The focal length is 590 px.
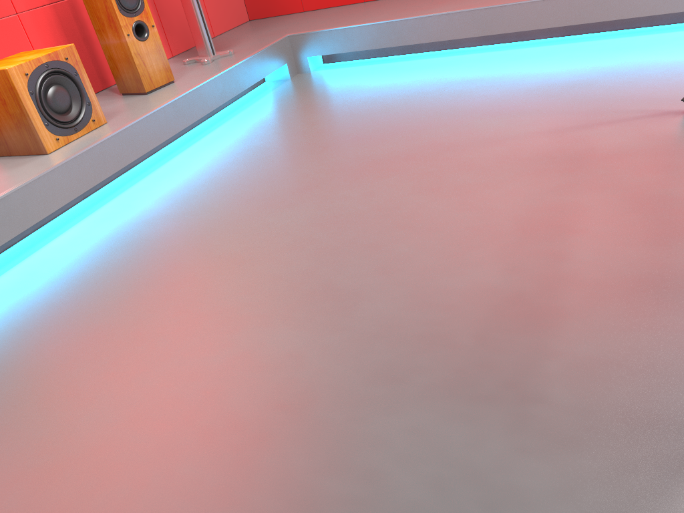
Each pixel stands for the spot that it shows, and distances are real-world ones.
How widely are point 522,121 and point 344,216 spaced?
0.91 meters

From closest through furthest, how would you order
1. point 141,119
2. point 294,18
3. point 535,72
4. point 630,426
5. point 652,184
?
point 630,426 < point 652,184 < point 141,119 < point 535,72 < point 294,18

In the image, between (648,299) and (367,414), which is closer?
(367,414)

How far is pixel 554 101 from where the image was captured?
2.48m

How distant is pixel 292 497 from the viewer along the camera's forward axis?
41.8 inches

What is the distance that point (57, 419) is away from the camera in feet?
4.54

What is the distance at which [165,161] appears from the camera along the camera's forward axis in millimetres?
2887

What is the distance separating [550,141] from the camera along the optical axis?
7.02 feet

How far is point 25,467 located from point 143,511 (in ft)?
1.16

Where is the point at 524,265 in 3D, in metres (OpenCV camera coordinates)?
(0.47, 0.02, 1.52)

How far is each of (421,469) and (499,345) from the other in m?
0.36

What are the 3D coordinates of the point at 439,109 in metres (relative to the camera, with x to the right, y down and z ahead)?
(0.44, -0.67, 2.69)

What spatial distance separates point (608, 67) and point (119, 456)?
2575 millimetres

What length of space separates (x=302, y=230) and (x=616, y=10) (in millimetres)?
2152

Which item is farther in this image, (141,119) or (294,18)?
(294,18)

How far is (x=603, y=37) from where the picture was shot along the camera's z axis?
313 centimetres

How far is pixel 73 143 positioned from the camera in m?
2.54

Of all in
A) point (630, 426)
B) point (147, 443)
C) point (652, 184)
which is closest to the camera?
point (630, 426)

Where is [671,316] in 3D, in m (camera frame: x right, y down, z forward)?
(0.70, 0.13, 1.25)

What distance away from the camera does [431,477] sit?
1036 mm

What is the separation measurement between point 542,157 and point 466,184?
298 mm

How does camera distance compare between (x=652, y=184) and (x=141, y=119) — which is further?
(x=141, y=119)

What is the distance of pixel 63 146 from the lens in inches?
99.8
